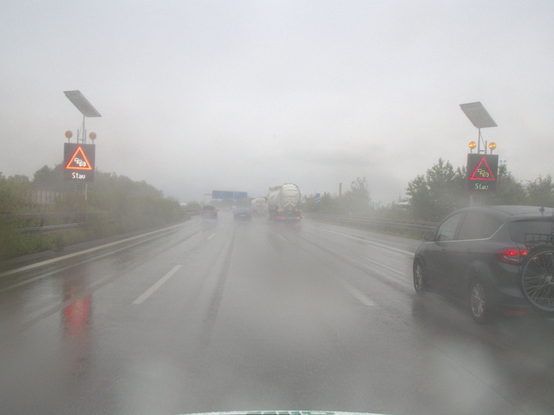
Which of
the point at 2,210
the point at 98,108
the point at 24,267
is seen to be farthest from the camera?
the point at 98,108

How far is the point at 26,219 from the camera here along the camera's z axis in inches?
667

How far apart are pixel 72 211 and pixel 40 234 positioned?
14.4 ft

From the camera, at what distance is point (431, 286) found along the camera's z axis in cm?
913

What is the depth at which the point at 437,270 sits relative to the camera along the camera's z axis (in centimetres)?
951

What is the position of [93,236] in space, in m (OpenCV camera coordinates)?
(-7.64, 1.14, 23.11)

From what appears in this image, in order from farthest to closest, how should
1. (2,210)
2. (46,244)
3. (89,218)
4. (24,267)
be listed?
1. (89,218)
2. (46,244)
3. (2,210)
4. (24,267)

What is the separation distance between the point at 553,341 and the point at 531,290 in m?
0.56

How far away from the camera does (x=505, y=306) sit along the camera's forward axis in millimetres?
6279

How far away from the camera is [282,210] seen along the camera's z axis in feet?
174

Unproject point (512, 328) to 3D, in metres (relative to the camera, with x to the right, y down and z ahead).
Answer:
(2.80, 1.38, 6.76)

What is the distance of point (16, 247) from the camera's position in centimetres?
1521

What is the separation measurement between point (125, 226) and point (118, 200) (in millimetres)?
2358

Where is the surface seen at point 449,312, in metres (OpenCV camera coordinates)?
(2.44, 1.42, 8.00)

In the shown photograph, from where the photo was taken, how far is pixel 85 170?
26.3m

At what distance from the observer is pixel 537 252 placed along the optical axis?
592 centimetres

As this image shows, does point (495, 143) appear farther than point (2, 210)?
Yes

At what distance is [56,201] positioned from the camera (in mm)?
22274

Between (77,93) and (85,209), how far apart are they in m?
6.20

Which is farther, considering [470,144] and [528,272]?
[470,144]

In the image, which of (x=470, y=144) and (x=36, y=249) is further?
(x=470, y=144)

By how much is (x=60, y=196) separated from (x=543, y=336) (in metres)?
19.9

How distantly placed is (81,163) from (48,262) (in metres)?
12.4
